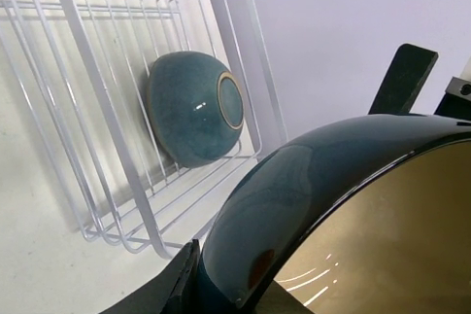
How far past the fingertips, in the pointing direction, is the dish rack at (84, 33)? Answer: 14.5 centimeters.
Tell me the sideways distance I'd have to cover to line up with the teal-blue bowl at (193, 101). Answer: 4.1 centimeters to the left.
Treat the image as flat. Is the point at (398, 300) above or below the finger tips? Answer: Below.
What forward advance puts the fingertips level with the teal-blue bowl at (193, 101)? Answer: 26.3 centimeters.
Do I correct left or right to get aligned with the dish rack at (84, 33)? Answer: Left.
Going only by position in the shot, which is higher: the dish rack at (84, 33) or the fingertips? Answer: The dish rack at (84, 33).
